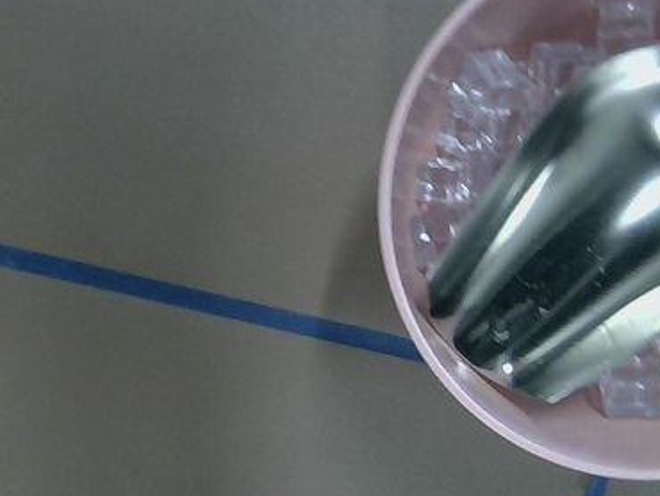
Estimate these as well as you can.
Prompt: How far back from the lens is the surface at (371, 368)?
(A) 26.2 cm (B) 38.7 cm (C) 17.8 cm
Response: (B) 38.7 cm

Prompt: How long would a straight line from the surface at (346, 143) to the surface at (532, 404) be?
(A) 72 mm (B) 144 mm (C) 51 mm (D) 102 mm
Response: (B) 144 mm

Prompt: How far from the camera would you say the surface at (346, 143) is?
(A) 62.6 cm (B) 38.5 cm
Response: (B) 38.5 cm

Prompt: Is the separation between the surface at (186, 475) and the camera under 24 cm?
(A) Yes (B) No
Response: (B) No

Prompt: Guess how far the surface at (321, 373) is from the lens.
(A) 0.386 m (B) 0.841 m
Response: (A) 0.386 m

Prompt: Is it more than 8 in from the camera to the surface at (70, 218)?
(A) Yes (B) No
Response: (A) Yes

